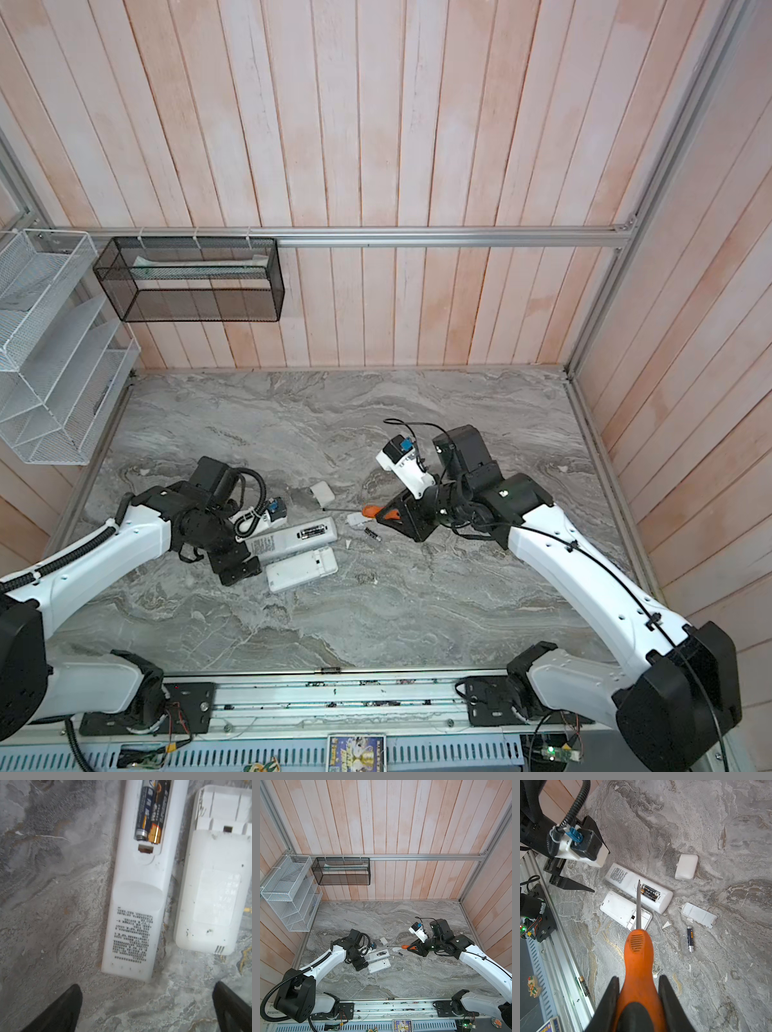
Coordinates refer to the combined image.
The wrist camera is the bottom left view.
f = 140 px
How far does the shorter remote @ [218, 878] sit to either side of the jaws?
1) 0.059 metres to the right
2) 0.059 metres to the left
1
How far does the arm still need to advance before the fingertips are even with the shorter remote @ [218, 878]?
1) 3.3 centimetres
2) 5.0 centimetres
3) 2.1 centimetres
2
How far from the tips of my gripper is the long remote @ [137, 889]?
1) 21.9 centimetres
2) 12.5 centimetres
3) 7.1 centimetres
3
